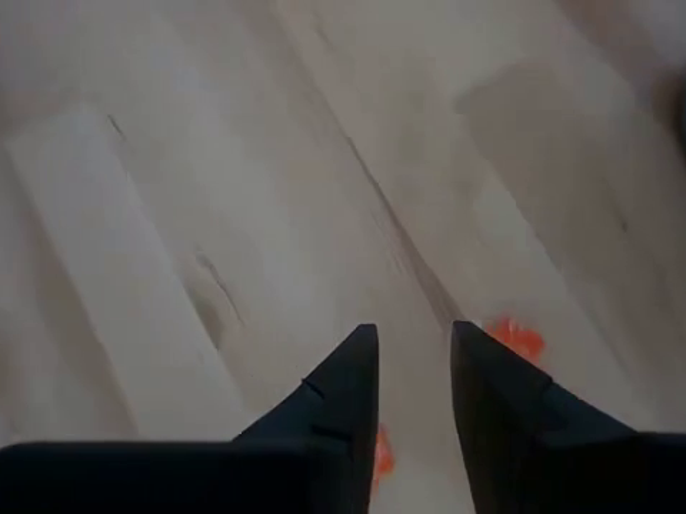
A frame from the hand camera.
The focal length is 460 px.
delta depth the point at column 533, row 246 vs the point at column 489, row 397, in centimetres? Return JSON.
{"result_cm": 11.4}
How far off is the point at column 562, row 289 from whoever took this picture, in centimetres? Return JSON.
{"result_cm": 18.3}
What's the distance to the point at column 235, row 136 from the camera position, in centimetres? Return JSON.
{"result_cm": 20.3}
